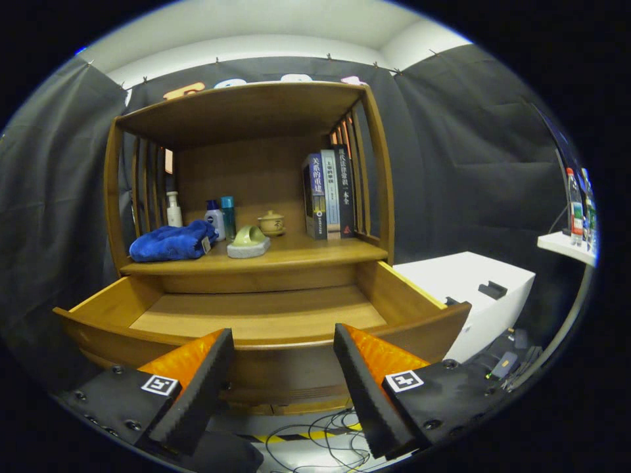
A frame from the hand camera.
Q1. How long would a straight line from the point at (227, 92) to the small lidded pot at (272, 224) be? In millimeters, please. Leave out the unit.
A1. 429

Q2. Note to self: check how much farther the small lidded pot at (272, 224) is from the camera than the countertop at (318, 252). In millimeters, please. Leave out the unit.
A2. 200

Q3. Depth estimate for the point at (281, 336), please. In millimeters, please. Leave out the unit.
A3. 319

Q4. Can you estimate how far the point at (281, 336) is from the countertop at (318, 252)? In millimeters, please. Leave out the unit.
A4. 191

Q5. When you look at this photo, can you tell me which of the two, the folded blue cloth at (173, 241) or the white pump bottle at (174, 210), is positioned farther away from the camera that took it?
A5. white pump bottle

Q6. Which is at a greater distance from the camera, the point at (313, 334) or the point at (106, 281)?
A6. point at (106, 281)

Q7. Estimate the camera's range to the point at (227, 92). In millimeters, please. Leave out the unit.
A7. 308

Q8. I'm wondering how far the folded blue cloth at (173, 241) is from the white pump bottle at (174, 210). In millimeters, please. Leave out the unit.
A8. 248

